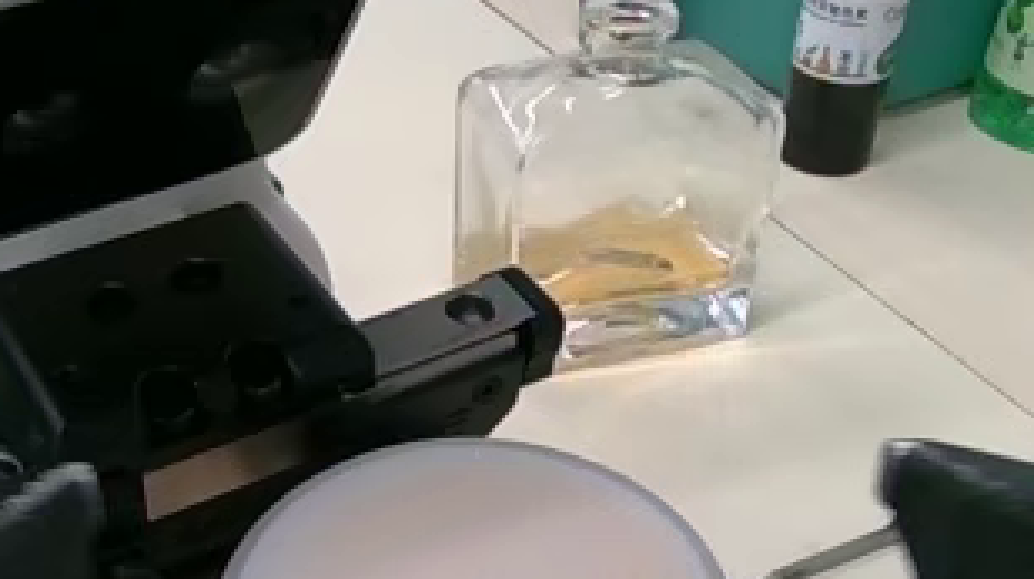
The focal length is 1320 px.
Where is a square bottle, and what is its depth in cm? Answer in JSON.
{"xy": [617, 215], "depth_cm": 41.1}
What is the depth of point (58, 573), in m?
0.091
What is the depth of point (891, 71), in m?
0.548
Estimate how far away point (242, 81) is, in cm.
12.9
